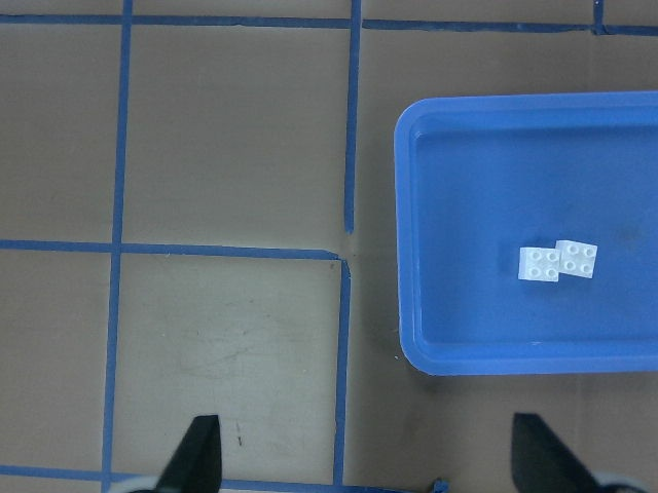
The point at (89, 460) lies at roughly 0.497 m from the camera.
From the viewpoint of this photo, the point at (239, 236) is 0.494 m away.
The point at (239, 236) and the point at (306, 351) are 0.138 m apart.
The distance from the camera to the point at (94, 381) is 0.497 m.
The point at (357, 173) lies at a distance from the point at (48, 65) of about 0.346 m.
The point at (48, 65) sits 0.503 m from the camera.
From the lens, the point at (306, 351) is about 0.490 m away.
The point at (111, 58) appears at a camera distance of 0.500 m.
